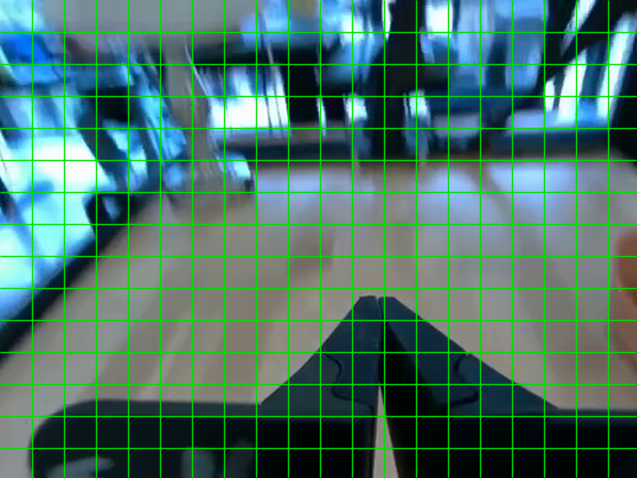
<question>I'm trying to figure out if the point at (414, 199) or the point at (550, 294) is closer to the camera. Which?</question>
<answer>the point at (550, 294)</answer>
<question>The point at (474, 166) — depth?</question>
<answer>25.9 inches</answer>
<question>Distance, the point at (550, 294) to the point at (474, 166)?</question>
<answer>12.1 inches</answer>
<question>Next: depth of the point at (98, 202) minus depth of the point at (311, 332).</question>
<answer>9.3 inches</answer>
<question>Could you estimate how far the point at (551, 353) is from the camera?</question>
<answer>13.4 inches</answer>
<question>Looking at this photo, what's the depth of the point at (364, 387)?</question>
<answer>2.5 inches</answer>
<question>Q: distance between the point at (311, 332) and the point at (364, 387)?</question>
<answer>13.2 inches</answer>
